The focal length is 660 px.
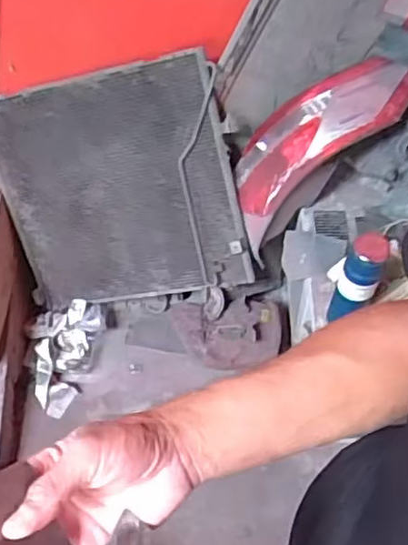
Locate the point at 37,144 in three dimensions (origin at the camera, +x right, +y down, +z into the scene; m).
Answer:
(-0.341, -0.262, 1.364)

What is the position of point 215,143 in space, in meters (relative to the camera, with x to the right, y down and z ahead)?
(0.022, -0.241, 1.254)

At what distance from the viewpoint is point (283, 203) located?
1.208 meters

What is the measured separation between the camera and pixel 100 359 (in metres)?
1.559

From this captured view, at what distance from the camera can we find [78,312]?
61.32 inches

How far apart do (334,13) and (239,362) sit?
28.38 inches

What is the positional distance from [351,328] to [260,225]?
30.49 inches

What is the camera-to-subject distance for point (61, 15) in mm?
1166

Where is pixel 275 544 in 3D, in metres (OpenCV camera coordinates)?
(0.146, 0.552, 1.305)

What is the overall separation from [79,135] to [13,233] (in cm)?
28.1

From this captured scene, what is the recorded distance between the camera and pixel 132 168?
1340mm

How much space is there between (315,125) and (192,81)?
0.774ft

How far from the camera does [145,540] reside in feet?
1.417

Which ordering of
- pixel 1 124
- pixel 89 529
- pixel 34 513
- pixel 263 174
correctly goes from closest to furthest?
pixel 34 513 → pixel 89 529 → pixel 263 174 → pixel 1 124

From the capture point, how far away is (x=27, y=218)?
146.3cm

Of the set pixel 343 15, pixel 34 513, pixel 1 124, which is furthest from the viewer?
pixel 1 124

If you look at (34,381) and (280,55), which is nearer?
(280,55)

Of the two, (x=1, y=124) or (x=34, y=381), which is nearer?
(x=1, y=124)

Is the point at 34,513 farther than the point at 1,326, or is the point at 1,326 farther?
the point at 1,326

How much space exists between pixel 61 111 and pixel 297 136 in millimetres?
489

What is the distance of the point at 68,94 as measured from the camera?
1.303 meters

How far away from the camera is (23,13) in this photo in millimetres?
1225

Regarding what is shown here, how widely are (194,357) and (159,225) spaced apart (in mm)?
334
